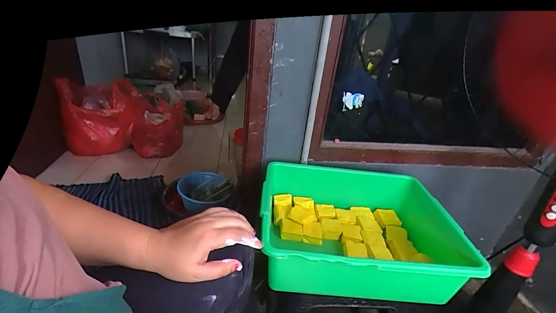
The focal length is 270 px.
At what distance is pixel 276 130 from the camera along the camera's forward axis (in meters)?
0.682

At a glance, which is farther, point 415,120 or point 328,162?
point 415,120

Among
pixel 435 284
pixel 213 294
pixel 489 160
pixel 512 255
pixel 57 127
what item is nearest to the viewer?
pixel 213 294

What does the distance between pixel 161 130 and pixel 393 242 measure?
111.2 centimetres

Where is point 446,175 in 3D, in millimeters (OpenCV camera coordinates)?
(522, 58, 838)

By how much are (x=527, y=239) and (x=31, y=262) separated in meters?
0.787

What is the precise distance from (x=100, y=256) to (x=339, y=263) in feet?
1.098

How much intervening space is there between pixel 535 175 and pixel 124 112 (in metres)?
1.608

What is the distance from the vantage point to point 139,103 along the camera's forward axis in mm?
1272

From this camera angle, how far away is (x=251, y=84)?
601 millimetres

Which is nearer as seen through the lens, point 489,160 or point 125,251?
point 125,251

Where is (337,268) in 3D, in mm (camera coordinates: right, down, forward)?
(98, 185, 446)

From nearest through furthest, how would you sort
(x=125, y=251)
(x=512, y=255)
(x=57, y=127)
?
(x=125, y=251)
(x=512, y=255)
(x=57, y=127)

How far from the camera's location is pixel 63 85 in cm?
107.9

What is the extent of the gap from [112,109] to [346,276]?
124.4cm

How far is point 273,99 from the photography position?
2.113 ft

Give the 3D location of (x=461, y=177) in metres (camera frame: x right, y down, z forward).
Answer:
(0.579, 0.068, 0.853)

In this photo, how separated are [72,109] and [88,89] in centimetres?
20.4

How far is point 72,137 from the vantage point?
1182 mm

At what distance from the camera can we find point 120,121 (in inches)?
48.99

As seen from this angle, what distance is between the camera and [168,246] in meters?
0.340

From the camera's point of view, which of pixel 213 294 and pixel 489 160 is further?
pixel 489 160

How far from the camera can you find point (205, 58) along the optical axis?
7.576 ft
